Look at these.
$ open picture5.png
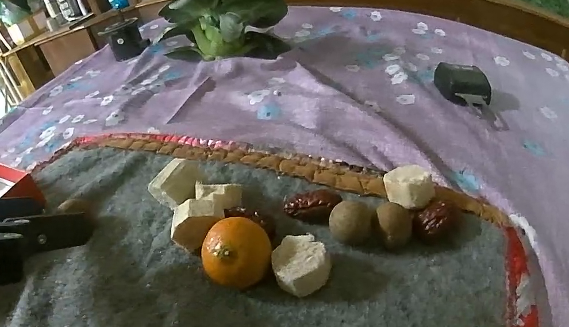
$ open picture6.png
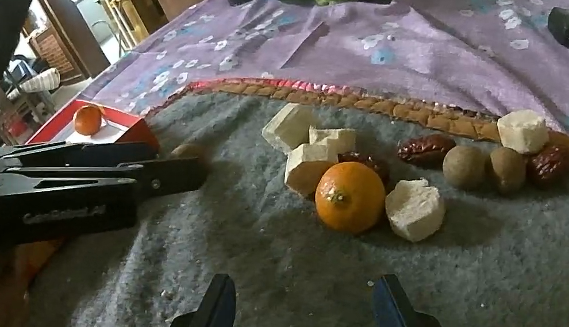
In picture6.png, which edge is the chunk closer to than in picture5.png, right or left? Right.
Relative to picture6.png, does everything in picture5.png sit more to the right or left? Left.
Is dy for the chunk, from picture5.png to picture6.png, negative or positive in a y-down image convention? Negative.
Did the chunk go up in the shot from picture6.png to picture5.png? No.
